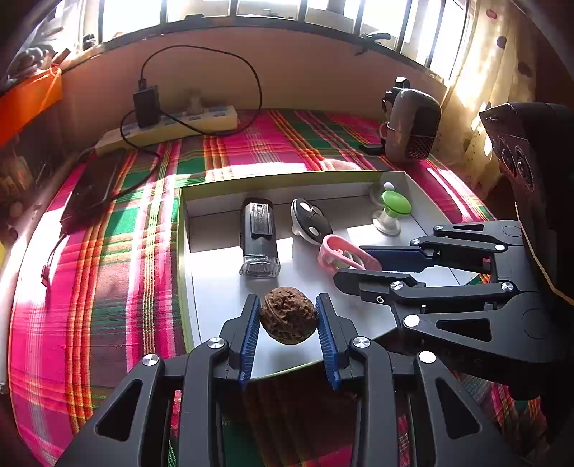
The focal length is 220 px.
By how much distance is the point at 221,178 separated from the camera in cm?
22.4

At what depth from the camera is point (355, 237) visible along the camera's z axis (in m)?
0.195

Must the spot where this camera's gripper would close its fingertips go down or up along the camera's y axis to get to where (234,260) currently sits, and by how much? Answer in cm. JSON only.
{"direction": "up", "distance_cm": 2.3}

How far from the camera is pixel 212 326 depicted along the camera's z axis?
0.425ft

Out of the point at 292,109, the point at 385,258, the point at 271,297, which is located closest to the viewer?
the point at 271,297

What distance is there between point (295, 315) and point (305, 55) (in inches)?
19.49

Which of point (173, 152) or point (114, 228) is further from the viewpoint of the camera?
point (173, 152)

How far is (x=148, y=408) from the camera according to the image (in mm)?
42

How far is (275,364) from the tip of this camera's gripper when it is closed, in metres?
0.040

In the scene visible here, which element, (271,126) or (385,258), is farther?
(271,126)

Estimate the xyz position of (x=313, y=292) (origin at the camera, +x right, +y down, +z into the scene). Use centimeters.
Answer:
(1.9, 3.4, 15.6)

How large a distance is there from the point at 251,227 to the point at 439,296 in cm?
12.7

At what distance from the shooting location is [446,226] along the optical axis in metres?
0.136

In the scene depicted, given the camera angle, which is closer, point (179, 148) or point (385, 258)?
point (385, 258)

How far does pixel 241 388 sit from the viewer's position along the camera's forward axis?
65 mm

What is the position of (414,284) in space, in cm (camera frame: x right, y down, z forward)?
(7.0, 2.2, 10.6)

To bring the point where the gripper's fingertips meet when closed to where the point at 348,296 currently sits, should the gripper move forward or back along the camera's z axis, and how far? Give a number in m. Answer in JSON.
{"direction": "forward", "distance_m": 0.026}

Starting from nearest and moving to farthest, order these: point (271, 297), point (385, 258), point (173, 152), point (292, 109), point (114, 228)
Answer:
1. point (271, 297)
2. point (385, 258)
3. point (114, 228)
4. point (173, 152)
5. point (292, 109)

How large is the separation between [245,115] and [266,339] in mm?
403

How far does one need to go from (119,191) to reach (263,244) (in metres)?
0.201

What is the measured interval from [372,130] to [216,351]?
512 millimetres

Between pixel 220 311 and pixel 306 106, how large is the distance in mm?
487

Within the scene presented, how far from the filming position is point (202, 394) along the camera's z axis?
0.168ft

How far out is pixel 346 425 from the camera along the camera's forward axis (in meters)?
0.098

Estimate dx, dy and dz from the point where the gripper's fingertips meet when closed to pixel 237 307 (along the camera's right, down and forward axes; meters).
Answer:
(-0.033, 0.007, 0.011)

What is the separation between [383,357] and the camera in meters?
0.067

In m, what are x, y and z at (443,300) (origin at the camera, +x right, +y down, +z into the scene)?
(0.073, 0.026, 0.082)
